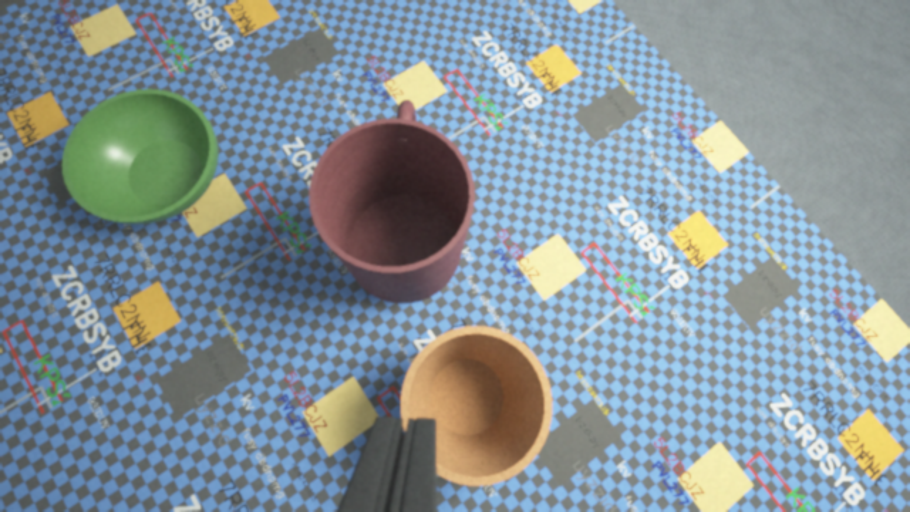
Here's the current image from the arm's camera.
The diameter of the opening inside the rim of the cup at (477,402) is 3 inches.
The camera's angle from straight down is 15°.
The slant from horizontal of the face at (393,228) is 0°.
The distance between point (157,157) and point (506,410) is 13 inches.
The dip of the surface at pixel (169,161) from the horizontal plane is 0°.
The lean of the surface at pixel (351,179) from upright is 0°.
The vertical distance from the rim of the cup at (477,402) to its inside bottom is 3 inches.
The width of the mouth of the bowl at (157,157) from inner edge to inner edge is 4 inches.
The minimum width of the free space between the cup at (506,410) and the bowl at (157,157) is 8 inches.
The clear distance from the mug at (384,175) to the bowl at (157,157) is 4 inches.
